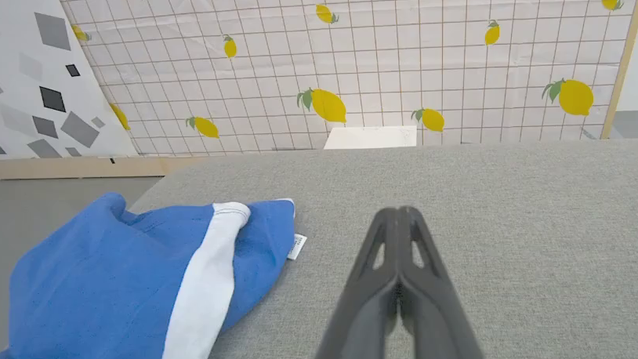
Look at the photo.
Between the spot at (623, 327) and the spot at (47, 159), how far is it in meters? Answer in JSON.
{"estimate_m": 1.450}
Between the spot at (550, 126) and the spot at (448, 35), how far is it in meters? Answer in JSON.
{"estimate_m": 0.337}
Between the spot at (382, 113) and the spot at (447, 320), how far is it in meters? Answer in JSON.
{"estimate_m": 0.900}
Guess how far the spot at (448, 35) is from the lens. (Unit: meters) Answer in JSON.
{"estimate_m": 0.799}
